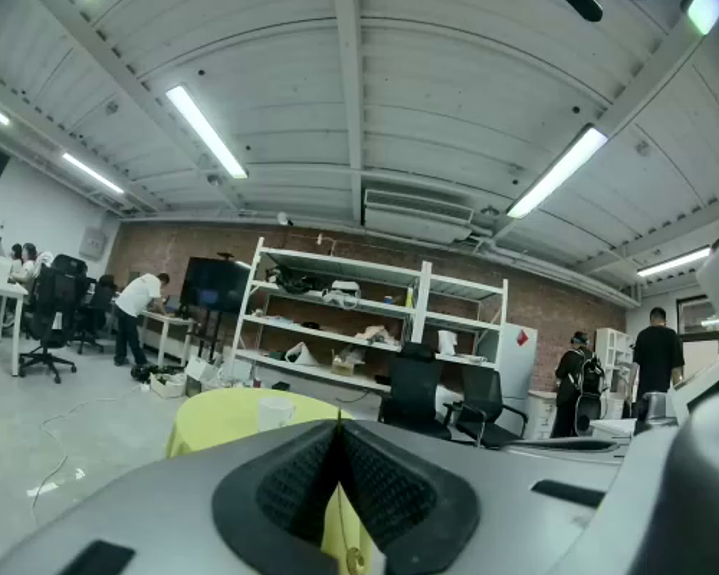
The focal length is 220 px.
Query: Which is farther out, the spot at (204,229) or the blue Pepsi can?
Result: No blue Pepsi can in view
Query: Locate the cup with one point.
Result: (273,408)
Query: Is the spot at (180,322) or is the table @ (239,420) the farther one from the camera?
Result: The spot at (180,322)
